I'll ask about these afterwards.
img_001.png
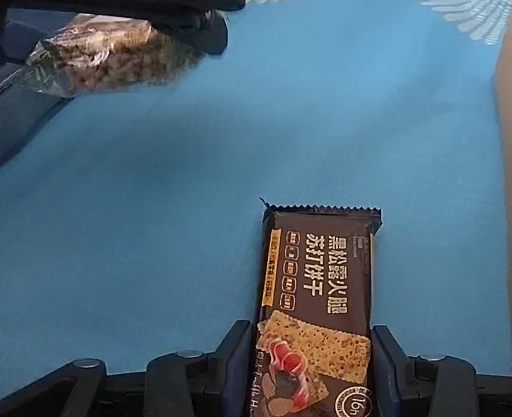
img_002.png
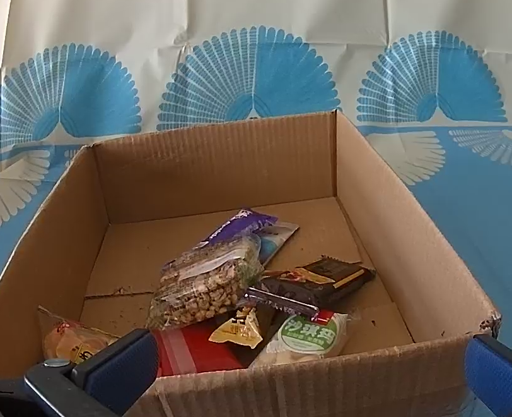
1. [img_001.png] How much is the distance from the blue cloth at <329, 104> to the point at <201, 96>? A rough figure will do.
~8 centimeters
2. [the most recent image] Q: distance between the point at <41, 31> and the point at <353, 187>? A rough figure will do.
~56 centimeters
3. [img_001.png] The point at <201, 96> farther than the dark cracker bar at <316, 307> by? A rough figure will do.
~16 centimeters
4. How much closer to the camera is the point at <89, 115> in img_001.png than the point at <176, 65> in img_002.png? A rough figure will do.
38 centimeters
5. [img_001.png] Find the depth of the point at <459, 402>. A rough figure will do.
~7 centimeters
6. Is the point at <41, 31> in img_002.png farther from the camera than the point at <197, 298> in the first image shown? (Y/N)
Y
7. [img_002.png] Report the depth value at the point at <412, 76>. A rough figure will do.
~70 centimeters
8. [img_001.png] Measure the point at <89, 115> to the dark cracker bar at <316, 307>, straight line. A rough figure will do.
~22 centimeters
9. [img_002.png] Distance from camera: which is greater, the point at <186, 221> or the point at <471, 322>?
The point at <186, 221>
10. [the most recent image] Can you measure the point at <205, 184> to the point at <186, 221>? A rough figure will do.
~5 centimeters
